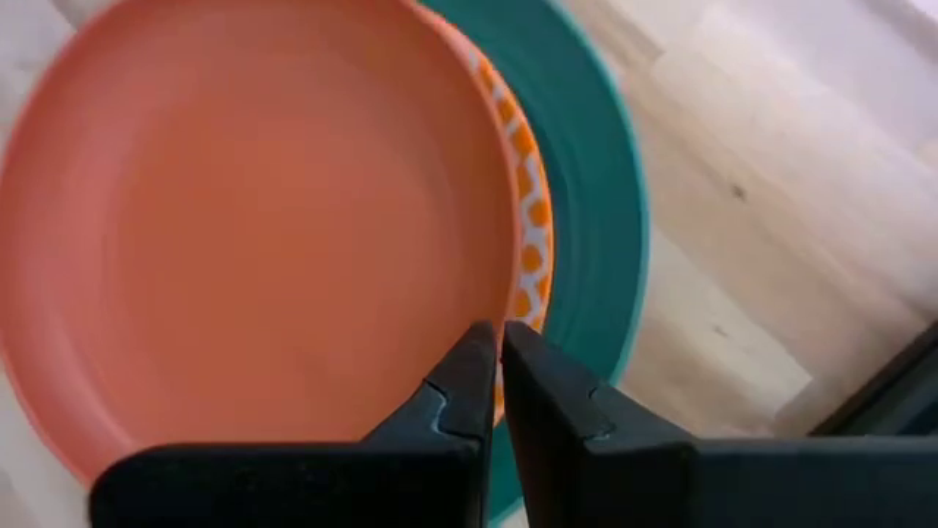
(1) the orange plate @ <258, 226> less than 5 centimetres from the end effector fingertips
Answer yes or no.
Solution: No.
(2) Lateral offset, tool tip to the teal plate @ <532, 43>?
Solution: Right 1.3 centimetres.
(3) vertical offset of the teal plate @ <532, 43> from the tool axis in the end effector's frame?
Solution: Up 6.9 centimetres.
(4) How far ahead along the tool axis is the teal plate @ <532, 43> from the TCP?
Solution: About 9.5 centimetres.
